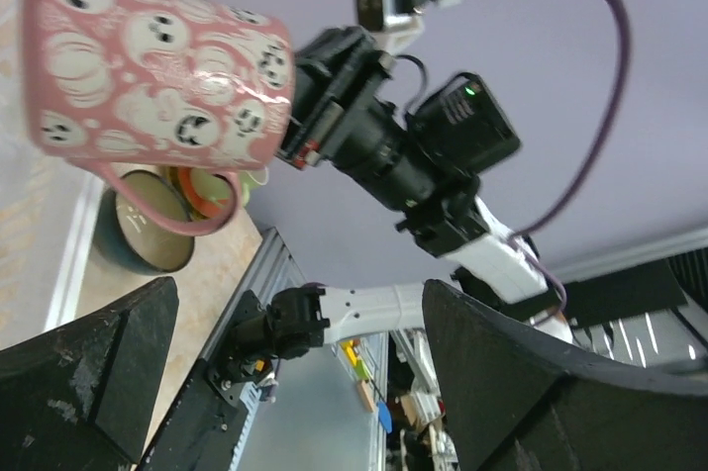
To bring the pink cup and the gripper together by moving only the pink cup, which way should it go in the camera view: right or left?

right

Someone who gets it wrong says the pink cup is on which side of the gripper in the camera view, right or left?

right

